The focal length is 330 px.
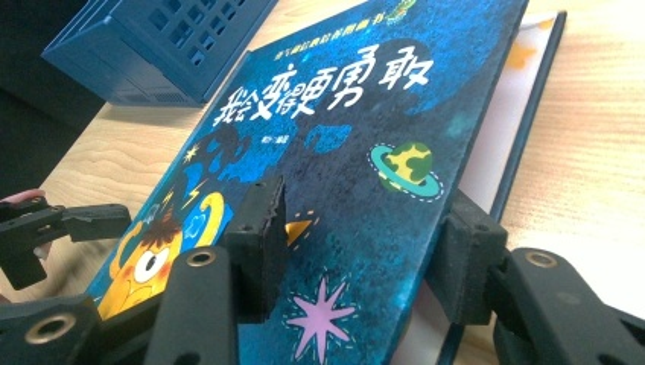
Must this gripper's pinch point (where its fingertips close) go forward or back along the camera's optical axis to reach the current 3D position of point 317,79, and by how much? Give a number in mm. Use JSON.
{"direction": "forward", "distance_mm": 65}

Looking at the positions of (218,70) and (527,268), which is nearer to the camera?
(527,268)

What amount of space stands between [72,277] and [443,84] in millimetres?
294

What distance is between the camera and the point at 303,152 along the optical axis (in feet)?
0.457

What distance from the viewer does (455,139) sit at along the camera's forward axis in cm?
8.5

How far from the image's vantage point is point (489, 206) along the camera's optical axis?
0.111 metres

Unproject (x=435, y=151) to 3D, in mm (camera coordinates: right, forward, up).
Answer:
(30, 87, 8)

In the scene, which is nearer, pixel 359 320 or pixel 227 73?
pixel 359 320

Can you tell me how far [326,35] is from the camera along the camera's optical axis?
19.9 cm

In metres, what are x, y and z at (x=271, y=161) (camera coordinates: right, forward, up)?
(-0.024, 0.157, 0.010)

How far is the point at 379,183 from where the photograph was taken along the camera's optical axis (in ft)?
0.302

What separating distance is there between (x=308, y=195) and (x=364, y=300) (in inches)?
1.80

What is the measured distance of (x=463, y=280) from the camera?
7.0 cm

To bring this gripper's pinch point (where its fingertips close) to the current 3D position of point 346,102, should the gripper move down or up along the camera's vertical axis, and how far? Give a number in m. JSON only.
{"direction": "up", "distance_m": 0.041}

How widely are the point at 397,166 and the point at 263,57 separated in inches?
7.38

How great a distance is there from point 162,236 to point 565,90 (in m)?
0.198

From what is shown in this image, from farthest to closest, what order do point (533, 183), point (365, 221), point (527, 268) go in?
point (533, 183) → point (365, 221) → point (527, 268)

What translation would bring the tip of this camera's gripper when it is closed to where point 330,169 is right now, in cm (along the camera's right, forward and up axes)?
(-0.6, 0.1, 1.1)

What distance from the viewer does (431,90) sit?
10.1 centimetres

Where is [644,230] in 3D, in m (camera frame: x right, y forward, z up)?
(0.085, 0.087, -0.013)

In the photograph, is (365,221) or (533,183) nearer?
(365,221)

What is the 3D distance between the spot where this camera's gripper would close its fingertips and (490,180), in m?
0.051

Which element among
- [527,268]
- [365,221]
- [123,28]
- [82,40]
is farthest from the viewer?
[82,40]

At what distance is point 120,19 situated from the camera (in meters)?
0.229

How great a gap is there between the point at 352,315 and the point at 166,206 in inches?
6.46

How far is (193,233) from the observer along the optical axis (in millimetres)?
164

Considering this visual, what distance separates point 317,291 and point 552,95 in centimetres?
11.0
